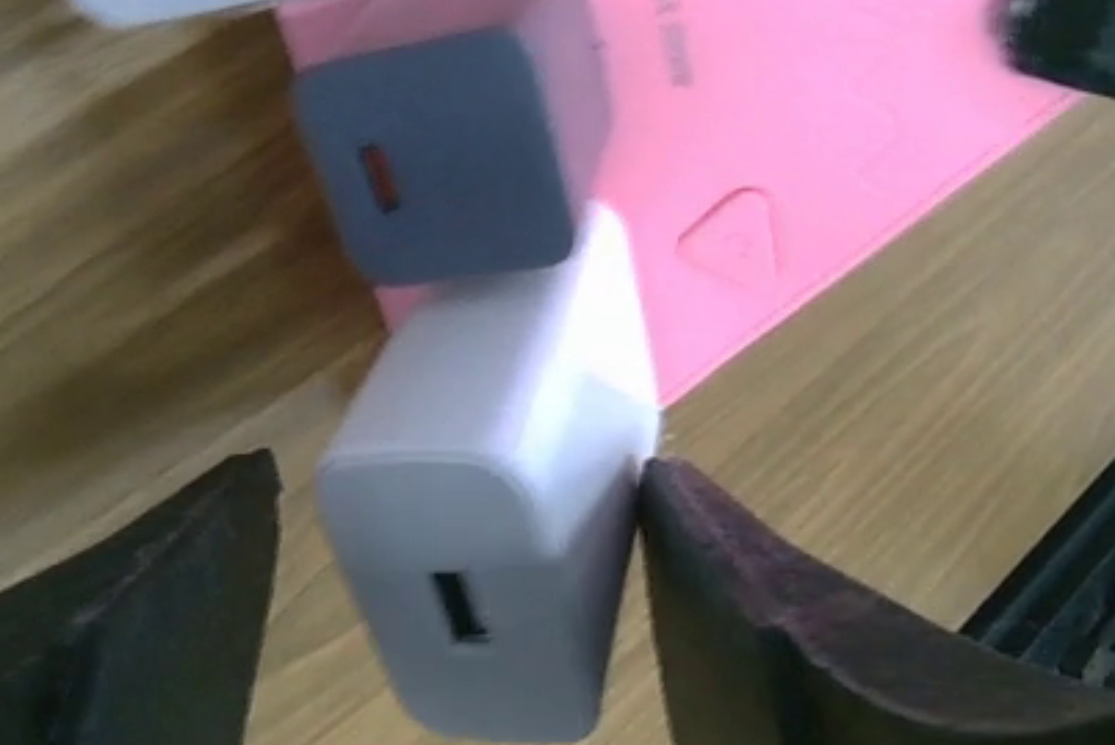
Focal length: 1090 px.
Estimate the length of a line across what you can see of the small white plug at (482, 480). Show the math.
Physical span ≈ 5.4 cm
Edge pixels: (430, 729), (525, 276)
Apparent span = √((525 - 430)² + (729 - 276)²) = 463 px
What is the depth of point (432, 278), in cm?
12.6
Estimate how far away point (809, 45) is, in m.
0.133
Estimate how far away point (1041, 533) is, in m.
0.391
